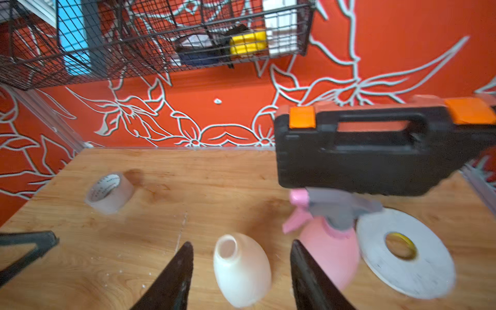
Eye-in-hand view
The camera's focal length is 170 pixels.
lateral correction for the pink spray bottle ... 8.0 centimeters right
